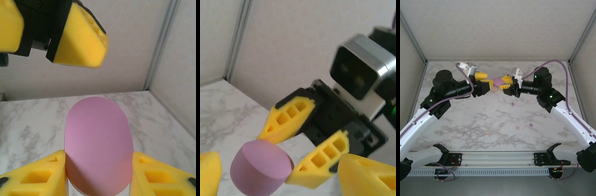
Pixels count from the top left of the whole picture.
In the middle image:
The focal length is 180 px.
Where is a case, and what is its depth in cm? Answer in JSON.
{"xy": [261, 174], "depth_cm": 11.5}
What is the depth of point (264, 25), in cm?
76.4
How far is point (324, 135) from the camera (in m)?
0.208
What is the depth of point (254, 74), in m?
0.876
